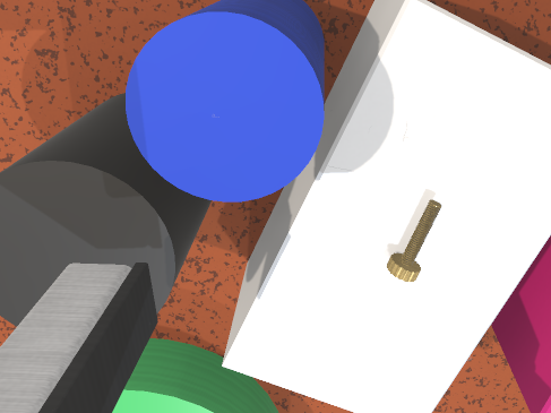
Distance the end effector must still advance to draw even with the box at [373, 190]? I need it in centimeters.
Approx. 3 cm
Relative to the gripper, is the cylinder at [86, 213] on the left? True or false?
True
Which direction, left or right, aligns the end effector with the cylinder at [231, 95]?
Left
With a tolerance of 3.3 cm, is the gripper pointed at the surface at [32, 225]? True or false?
False
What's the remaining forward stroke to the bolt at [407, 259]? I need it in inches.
Approx. 1 in
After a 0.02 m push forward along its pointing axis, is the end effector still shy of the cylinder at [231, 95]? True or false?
False
